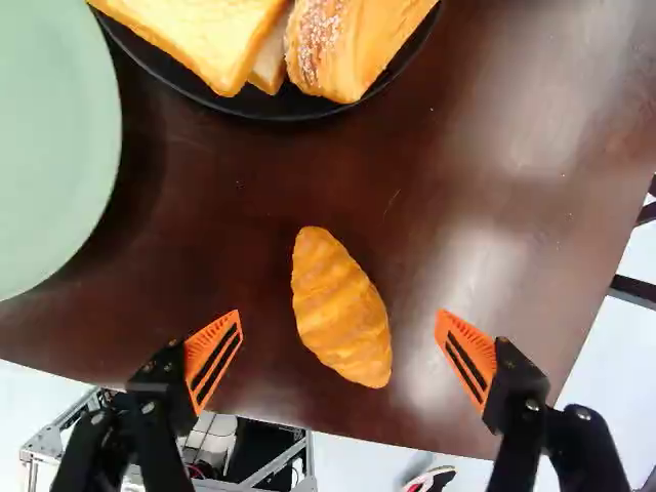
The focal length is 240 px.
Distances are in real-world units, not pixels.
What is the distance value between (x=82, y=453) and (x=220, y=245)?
13.2 centimetres

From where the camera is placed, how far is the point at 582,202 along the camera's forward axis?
0.749ft

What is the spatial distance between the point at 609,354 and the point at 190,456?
1.85 m

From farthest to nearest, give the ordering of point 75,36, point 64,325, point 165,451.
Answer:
point 64,325, point 75,36, point 165,451

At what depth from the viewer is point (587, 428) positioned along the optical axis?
91mm

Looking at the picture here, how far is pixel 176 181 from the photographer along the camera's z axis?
0.18 meters

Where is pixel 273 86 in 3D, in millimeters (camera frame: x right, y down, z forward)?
(-44, -116, 166)

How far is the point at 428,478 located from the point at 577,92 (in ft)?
4.93

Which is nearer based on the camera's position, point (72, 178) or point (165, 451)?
point (165, 451)

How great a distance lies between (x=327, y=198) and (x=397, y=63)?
0.11 metres

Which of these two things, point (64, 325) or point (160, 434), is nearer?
point (160, 434)

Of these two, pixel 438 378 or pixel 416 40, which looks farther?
pixel 438 378

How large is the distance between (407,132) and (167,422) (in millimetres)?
232

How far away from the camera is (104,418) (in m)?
0.10

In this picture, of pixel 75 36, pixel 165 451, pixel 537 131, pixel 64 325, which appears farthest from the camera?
pixel 537 131

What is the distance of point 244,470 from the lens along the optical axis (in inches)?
22.63

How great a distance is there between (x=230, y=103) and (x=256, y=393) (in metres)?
0.23

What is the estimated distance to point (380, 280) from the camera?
213 millimetres

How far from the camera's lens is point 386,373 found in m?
0.20

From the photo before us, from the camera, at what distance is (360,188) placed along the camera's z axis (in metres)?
0.20

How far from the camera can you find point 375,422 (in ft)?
0.77

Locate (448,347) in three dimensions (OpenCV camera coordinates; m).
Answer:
(0.074, 0.061, 0.162)

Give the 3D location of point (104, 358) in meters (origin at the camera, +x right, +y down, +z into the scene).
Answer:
(-0.184, 0.080, 0.189)
